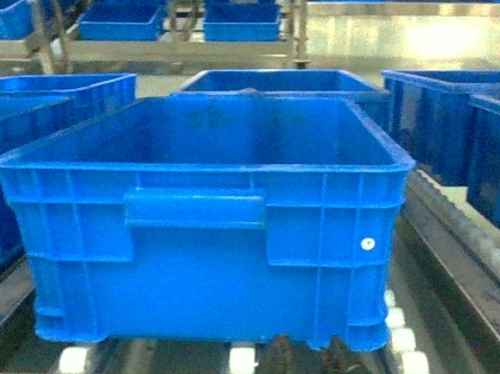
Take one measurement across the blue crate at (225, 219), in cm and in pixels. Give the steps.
Actual span ≈ 29.1 cm
Edges: (17, 215), (393, 224)
Span in pixels = √((393 - 17)² + (224 - 215)²) = 376 px
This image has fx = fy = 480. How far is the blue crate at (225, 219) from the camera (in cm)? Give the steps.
Depth = focal length · actual span / span in pixels = 480 · 29.1 / 376 = 37.1 cm
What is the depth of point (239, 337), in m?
0.409
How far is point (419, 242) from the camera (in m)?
0.597
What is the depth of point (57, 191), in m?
0.356
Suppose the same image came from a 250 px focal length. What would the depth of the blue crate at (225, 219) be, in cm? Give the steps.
Depth = focal length · actual span / span in pixels = 250 · 29.1 / 376 = 19.3 cm
